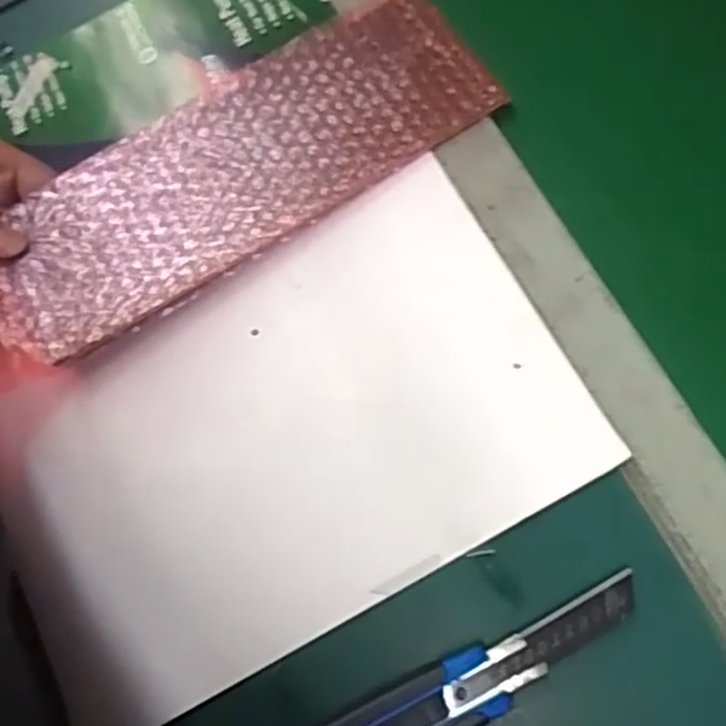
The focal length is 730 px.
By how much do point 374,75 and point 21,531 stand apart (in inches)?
12.00

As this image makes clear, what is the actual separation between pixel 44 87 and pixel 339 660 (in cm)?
37.8

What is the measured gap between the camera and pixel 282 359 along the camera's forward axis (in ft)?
1.28

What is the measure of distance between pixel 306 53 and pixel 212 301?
0.499 ft

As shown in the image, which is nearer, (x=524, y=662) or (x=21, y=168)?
(x=524, y=662)

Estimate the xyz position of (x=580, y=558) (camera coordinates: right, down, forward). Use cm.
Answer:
(10.0, 8.9, 33.6)

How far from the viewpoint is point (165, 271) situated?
0.39 m

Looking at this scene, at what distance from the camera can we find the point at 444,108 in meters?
0.40

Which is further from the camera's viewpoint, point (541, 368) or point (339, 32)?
point (339, 32)

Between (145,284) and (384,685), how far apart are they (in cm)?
23.1

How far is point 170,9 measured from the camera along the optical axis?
45.4 cm

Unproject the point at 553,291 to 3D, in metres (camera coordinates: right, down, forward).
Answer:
(0.099, -0.038, 0.372)

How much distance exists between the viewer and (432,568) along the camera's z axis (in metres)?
0.35

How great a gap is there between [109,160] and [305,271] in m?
0.13

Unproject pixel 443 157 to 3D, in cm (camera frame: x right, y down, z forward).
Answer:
(4.4, -11.4, 39.5)

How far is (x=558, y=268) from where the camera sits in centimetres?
37.3

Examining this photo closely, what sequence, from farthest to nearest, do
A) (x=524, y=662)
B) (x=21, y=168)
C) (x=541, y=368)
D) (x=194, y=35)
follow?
(x=194, y=35), (x=21, y=168), (x=541, y=368), (x=524, y=662)

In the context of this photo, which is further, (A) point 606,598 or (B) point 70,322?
(B) point 70,322

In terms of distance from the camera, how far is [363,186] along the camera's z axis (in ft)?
1.29

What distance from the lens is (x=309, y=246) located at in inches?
15.44

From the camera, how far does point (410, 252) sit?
388 millimetres

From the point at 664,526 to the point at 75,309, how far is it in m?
0.31

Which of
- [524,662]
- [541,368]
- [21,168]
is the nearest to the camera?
[524,662]
